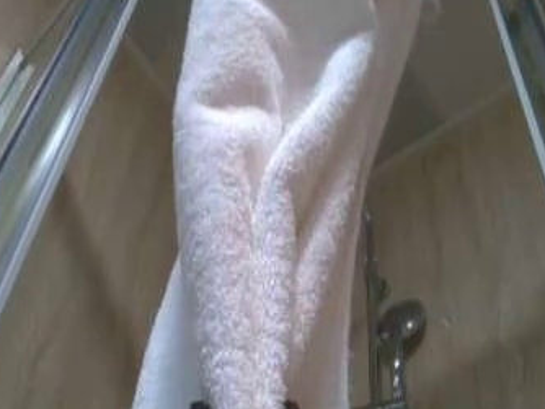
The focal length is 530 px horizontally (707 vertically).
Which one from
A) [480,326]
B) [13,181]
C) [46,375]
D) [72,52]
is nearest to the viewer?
[13,181]

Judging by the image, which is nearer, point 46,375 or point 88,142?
point 46,375

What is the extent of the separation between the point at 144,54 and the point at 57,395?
2.526 ft

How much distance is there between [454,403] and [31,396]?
2.619ft

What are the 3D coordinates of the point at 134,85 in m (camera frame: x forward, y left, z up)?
(1.417, 0.375, 0.242)

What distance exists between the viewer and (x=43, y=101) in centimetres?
58.9

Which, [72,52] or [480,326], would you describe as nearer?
[72,52]

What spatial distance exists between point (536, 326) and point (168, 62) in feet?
3.251

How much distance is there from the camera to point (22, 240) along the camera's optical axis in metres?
0.442

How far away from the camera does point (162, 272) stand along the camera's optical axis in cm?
127.1

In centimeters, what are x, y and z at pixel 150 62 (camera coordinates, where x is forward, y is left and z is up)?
(145.6, 33.8, 29.4)

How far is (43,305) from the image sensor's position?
0.973 m

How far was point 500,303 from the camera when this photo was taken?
3.678 ft

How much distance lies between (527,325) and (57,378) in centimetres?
89.6

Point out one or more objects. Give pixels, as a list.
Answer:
- white terry-cloth towel (283,170)

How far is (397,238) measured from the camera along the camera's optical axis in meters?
1.386

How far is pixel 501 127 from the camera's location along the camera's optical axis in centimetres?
137.8

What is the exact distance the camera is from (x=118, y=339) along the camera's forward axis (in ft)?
3.590
